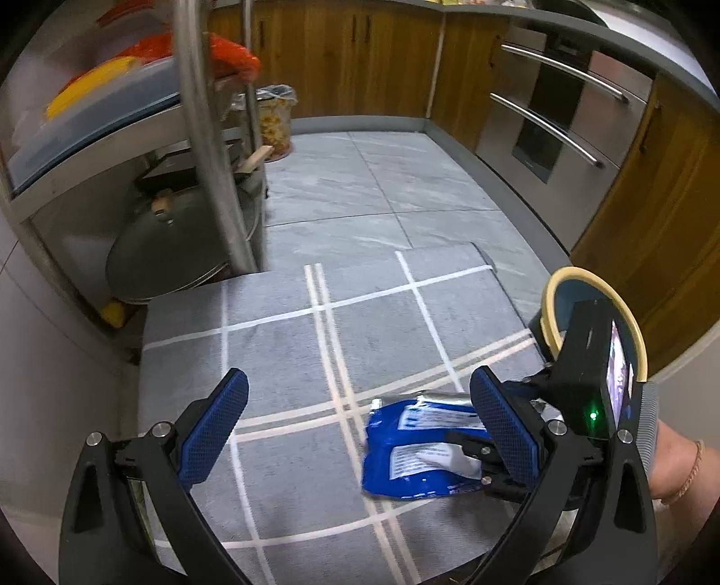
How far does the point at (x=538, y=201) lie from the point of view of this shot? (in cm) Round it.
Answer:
Looks like 72 cm.
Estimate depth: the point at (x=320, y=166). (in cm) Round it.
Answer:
Its depth is about 102 cm.
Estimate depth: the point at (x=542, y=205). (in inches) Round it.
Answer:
Approximately 28 in.
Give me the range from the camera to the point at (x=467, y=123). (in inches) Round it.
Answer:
Estimated at 38 in.
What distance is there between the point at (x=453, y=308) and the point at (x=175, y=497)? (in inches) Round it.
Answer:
Looks like 14 in.
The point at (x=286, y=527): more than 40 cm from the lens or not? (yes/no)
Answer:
No.
